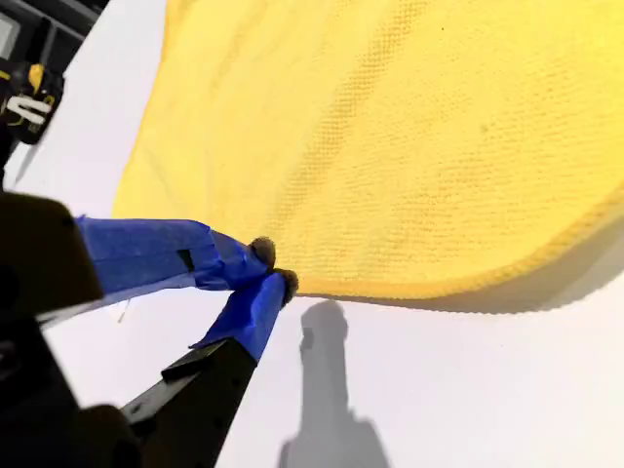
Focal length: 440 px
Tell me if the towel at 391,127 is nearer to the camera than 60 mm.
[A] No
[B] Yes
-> A
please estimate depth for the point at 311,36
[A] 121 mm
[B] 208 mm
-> B
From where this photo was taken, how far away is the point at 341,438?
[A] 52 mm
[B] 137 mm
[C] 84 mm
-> B
